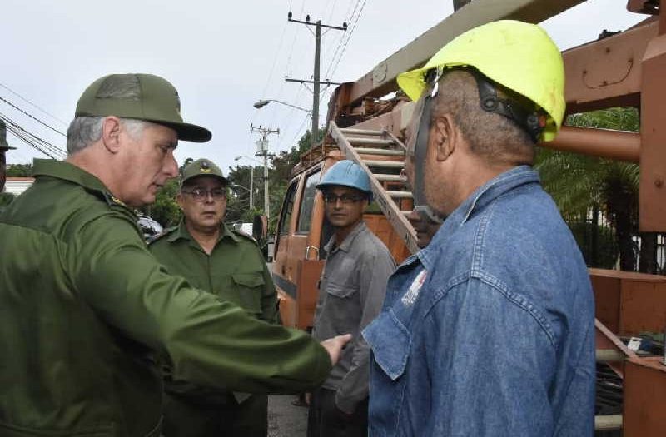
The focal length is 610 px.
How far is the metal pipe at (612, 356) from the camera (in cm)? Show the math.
Edges: (595, 355), (624, 356)
Physical span ≈ 10.3 cm
Span in pixels = √((624 - 595)² + (356 - 355)²) = 29 px
Depth = focal length · physical span / span in pixels = 610 · 10.3 / 29 = 216.7 cm
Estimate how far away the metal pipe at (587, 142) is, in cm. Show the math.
Edges: (545, 143), (640, 157)
Physical span ≈ 35.8 cm
Span in pixels = √((640 - 545)² + (157 - 143)²) = 96 px
Depth = focal length · physical span / span in pixels = 610 · 35.8 / 96 = 227.5 cm
